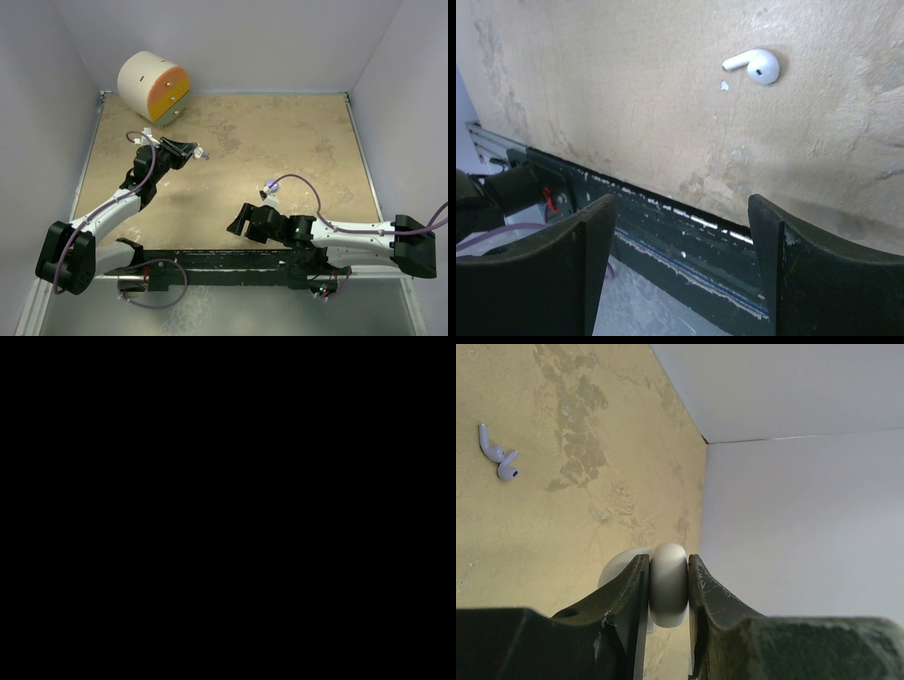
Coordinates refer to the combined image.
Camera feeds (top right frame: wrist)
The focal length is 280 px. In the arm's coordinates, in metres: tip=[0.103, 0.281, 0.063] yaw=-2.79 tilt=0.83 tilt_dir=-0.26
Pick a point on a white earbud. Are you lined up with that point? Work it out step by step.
White earbud: at (757, 64)
Spot straight below the gripper: (735, 170)
Error right in the image ≈ 0.014 m
Error up in the image ≈ 0.068 m
Image right, in the arm's axes = (cos(yaw), sin(yaw)) = (cos(-2.79), sin(-2.79)) = (-0.939, -0.344)
Image up, in the arm's axes = (-sin(yaw), cos(yaw)) = (0.344, -0.939)
Move = error right * image right + error up * image up = 0.014 * (-0.939, -0.344) + 0.068 * (0.344, -0.939) = (0.010, -0.069) m
New position = tip + move = (0.103, 0.281) + (0.010, -0.069) = (0.113, 0.212) m
Length of the move = sqrt(0.010^2 + (-0.069)^2) = 0.070 m
Lined up (within 0.02 m)? 0.070 >= 0.02, so no
